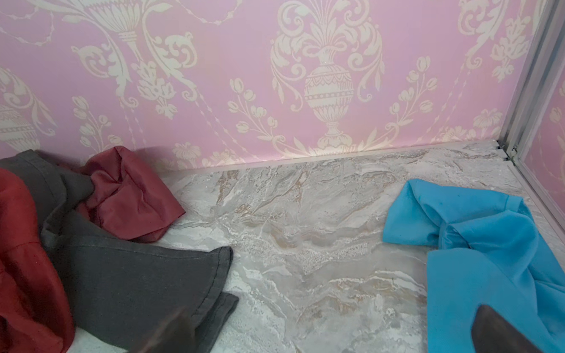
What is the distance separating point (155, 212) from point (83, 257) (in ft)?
0.303

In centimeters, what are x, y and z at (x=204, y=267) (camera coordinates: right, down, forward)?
(-9.5, 10.9, 39.6)

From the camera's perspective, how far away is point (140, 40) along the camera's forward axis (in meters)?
0.440

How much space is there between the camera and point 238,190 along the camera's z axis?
0.501 m

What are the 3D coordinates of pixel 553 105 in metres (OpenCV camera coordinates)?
(0.417, -0.102, 0.371)

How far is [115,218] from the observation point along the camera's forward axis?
1.536 ft

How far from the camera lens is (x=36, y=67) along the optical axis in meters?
0.491

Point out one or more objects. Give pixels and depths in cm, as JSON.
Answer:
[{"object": "back wall", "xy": [317, 22], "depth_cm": 38.7}, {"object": "cloth", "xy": [493, 263], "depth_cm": 25.0}]

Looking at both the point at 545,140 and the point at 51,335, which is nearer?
the point at 51,335

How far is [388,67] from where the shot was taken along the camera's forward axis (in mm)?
414

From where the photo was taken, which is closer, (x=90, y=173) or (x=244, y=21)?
(x=244, y=21)

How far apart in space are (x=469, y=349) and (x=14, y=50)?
2.215 ft

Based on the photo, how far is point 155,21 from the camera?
1.376 feet

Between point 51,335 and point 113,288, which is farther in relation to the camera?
point 113,288

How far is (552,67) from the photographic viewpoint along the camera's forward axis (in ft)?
1.149

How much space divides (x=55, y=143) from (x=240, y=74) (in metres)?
0.376

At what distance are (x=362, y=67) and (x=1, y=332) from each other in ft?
1.700

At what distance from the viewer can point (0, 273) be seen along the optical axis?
370mm
